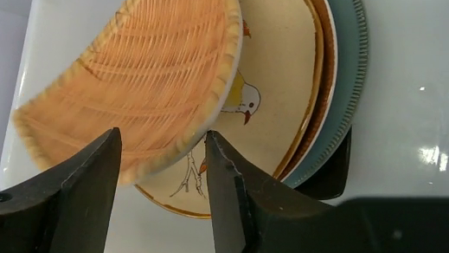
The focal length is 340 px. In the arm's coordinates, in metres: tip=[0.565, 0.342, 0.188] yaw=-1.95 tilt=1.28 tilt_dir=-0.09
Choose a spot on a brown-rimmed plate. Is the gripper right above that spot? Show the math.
Brown-rimmed plate: at (327, 70)
Where the gripper would land: (187, 143)
Offset right in the picture ≈ 0.045 m
Offset up in the picture ≈ 0.046 m
Picture right, in the arm's axes = (cos(yaw), sin(yaw)) = (cos(-1.95), sin(-1.95)) = (-0.370, -0.929)
Picture up, in the arm's axes = (-sin(yaw), cos(yaw)) = (0.929, -0.370)
Move = offset right × picture right + offset up × picture up = 0.045 × (-0.370, -0.929) + 0.046 × (0.929, -0.370) = (0.026, -0.059) m
New position = tip + move = (0.565, 0.342) + (0.026, -0.059) = (0.591, 0.283) m
Length of the move = √(0.026² + (-0.059)²) = 0.064 m
Lined up (within 0.02 m)? 0.064 ≥ 0.02, so no
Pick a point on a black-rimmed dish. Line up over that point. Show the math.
Black-rimmed dish: at (332, 170)
Where the gripper would land: (187, 143)
Offset right in the picture ≈ 0.025 m
Offset up in the picture ≈ -0.006 m
Picture right, in the arm's axes = (cos(yaw), sin(yaw)) = (cos(-1.95), sin(-1.95)) = (-0.370, -0.929)
Picture up, in the arm's axes = (-sin(yaw), cos(yaw)) = (0.929, -0.370)
Move = offset right × picture right + offset up × picture up = 0.025 × (-0.370, -0.929) + (-0.006) × (0.929, -0.370) = (-0.015, -0.021) m
New position = tip + move = (0.565, 0.342) + (-0.015, -0.021) = (0.550, 0.321) m
Length of the move = √((-0.015)² + (-0.021)²) = 0.026 m
Already lined up (within 0.02 m)? 0.026 ≥ 0.02, so no
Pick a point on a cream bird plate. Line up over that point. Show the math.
Cream bird plate: at (280, 53)
Where the gripper would land: (187, 143)
Offset right in the picture ≈ 0.015 m
Offset up in the picture ≈ 0.066 m
Picture right, in the arm's axes = (cos(yaw), sin(yaw)) = (cos(-1.95), sin(-1.95)) = (-0.370, -0.929)
Picture up, in the arm's axes = (-sin(yaw), cos(yaw)) = (0.929, -0.370)
Move = offset right × picture right + offset up × picture up = 0.015 × (-0.370, -0.929) + 0.066 × (0.929, -0.370) = (0.056, -0.038) m
New position = tip + move = (0.565, 0.342) + (0.056, -0.038) = (0.621, 0.304) m
Length of the move = √(0.056² + (-0.038)²) = 0.068 m
Already lined up (within 0.02 m)? 0.068 ≥ 0.02, so no
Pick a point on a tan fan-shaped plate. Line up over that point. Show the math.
Tan fan-shaped plate: at (146, 74)
Where the gripper would land: (187, 143)
Offset right in the picture ≈ -0.074 m
Offset up in the picture ≈ 0.063 m
Picture right, in the arm's axes = (cos(yaw), sin(yaw)) = (cos(-1.95), sin(-1.95)) = (-0.370, -0.929)
Picture up, in the arm's axes = (-sin(yaw), cos(yaw)) = (0.929, -0.370)
Move = offset right × picture right + offset up × picture up = -0.074 × (-0.370, -0.929) + 0.063 × (0.929, -0.370) = (0.086, 0.045) m
New position = tip + move = (0.565, 0.342) + (0.086, 0.045) = (0.651, 0.387) m
Length of the move = √(0.086² + 0.045²) = 0.097 m
Already lined up (within 0.02 m)? 0.097 ≥ 0.02, so no
